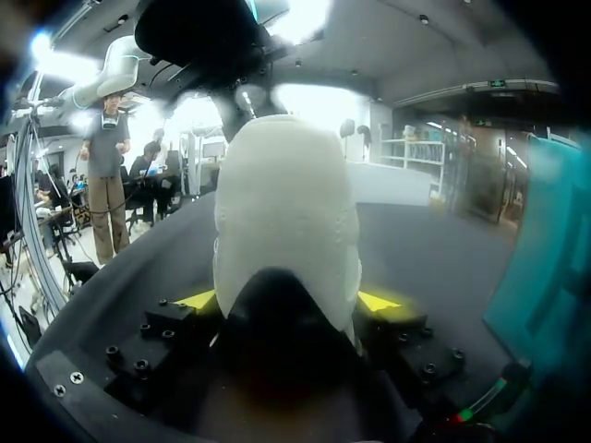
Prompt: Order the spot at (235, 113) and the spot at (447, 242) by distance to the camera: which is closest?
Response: the spot at (235, 113)

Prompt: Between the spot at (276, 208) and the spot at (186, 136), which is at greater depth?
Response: the spot at (186, 136)

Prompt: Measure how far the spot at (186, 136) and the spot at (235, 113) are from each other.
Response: 208.6cm

